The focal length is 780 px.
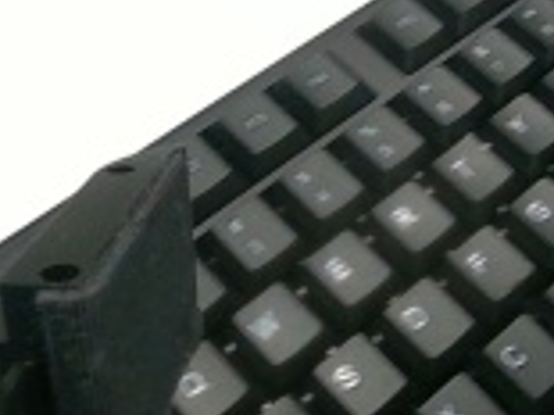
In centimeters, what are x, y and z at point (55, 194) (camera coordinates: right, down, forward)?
(-5.3, -0.3, 19.5)

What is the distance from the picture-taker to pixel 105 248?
8.7 centimetres

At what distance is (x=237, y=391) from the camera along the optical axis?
0.146 metres

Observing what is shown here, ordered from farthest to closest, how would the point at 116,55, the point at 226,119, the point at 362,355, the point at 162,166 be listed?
the point at 116,55, the point at 226,119, the point at 362,355, the point at 162,166

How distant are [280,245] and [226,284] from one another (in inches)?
0.54

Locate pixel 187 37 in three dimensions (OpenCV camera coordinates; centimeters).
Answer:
(-2.4, -4.6, 22.3)

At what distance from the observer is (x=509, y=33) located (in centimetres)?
19.6

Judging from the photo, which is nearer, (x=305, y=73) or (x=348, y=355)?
(x=348, y=355)

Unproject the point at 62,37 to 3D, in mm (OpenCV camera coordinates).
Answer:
(-58, -46, 225)

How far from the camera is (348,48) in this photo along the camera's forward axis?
0.194 m

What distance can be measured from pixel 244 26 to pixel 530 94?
0.084m

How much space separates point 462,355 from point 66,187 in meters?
0.105

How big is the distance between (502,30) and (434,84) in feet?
0.093

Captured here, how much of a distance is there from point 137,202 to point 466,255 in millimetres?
84

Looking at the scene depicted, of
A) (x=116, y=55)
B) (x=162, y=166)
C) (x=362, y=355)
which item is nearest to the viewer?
(x=162, y=166)

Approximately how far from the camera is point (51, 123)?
0.208 meters

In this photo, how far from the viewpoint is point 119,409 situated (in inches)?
3.34

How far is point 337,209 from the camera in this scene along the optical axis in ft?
0.544

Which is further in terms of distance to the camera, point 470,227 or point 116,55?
point 116,55

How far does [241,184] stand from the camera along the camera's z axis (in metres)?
0.175

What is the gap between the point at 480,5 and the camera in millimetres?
197

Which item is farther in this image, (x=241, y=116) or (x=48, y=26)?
(x=48, y=26)
